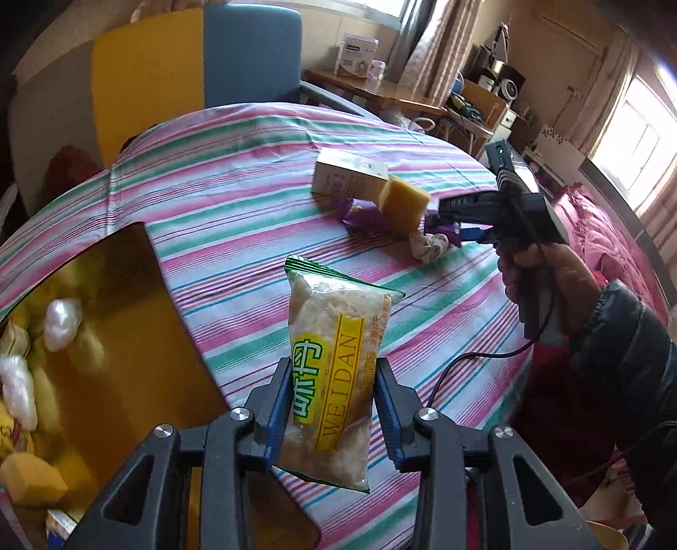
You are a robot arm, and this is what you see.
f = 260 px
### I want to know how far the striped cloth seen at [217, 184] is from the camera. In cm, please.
30.6

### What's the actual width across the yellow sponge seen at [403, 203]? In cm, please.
5.5

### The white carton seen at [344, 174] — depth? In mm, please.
309

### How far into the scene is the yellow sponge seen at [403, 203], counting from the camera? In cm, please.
28.1

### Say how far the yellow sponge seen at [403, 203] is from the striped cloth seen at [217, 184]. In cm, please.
24.3

